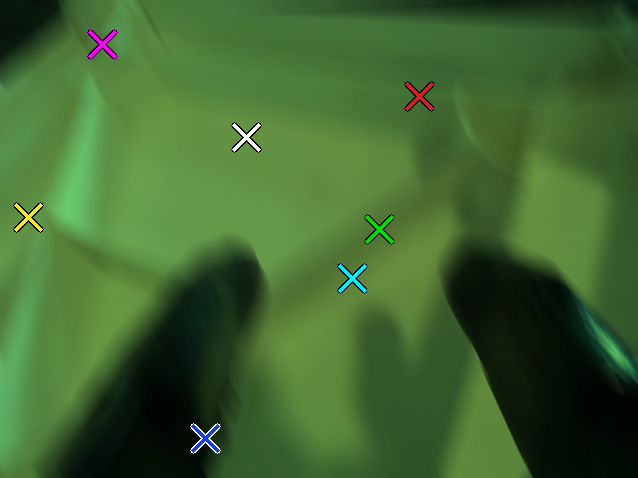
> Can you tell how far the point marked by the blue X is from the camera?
Somewhere near 0.063 m.
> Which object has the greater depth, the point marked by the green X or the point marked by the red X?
The point marked by the red X, by depth.
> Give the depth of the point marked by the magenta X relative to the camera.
0.244 m, roughly.
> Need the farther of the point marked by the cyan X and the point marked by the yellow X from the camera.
I'd go with the point marked by the yellow X.
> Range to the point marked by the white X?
Maybe 0.201 m.
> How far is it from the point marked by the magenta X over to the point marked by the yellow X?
0.124 m or so.
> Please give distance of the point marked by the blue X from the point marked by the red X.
It comes to 0.149 m.
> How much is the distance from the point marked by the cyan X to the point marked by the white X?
~0.098 m
